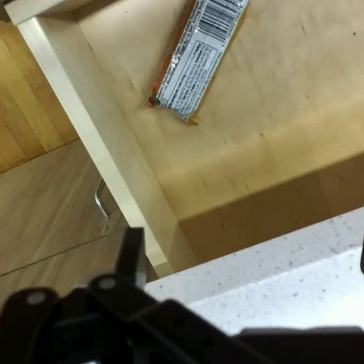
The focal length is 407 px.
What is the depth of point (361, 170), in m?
0.367
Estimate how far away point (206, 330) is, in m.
0.090
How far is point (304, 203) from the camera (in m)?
0.383
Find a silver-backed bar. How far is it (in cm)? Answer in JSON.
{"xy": [201, 60], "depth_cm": 30.9}
